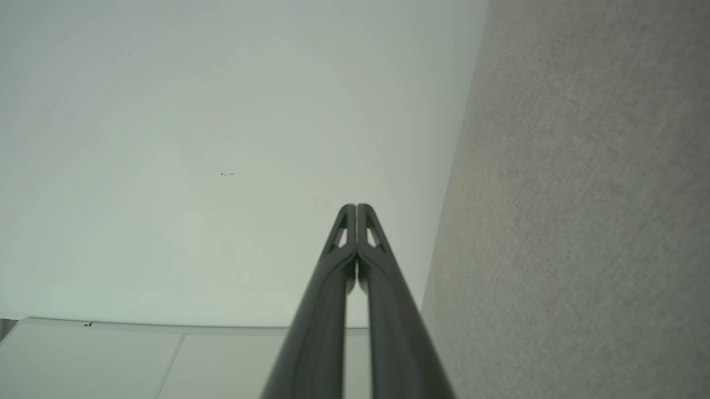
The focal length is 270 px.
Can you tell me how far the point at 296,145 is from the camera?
0.617m

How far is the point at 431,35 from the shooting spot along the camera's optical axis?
502 mm

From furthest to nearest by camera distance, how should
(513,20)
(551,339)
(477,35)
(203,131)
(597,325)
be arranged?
1. (203,131)
2. (477,35)
3. (513,20)
4. (551,339)
5. (597,325)

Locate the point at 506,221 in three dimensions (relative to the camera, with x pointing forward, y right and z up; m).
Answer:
(0.230, 0.131, -0.022)

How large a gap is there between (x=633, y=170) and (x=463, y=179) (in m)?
0.208

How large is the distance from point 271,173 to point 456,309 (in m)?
0.474

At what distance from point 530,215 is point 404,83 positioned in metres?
0.428

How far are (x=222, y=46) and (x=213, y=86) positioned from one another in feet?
0.268

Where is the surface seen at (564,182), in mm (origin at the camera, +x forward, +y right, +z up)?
(167, 133, 9)

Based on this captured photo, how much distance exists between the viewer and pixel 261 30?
502 mm

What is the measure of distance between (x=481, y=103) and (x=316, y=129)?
390mm

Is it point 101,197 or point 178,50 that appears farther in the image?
point 101,197

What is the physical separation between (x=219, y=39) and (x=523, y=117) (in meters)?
0.549

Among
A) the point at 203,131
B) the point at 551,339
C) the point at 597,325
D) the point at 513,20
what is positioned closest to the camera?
the point at 597,325

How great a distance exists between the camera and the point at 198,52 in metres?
0.522

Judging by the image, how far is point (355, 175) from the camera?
0.642 metres

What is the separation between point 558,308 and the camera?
0.172 metres

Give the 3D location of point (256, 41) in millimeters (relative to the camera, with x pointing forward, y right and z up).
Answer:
(511, -185, 299)

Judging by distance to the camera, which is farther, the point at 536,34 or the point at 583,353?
the point at 536,34

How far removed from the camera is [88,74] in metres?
0.536

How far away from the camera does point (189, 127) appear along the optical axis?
592mm

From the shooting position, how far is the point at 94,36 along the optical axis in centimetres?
50.2

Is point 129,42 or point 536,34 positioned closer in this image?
point 536,34
